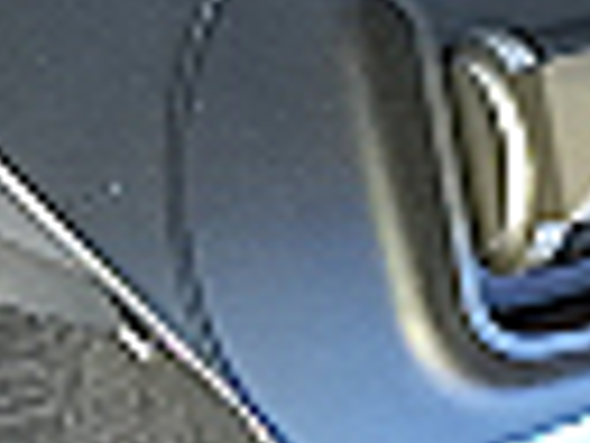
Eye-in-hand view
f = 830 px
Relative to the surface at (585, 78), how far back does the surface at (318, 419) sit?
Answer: 8.8 centimetres
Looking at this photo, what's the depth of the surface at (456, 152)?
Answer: 41.6 centimetres
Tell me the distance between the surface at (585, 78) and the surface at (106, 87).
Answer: 22.7 centimetres
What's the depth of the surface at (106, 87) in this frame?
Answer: 41.6 centimetres
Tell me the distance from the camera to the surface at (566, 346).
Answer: 43.3 centimetres
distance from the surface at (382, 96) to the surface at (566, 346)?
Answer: 16.8 centimetres
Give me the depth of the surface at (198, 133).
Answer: 42.4 centimetres
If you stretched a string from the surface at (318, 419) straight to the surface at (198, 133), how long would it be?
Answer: 15.5 centimetres
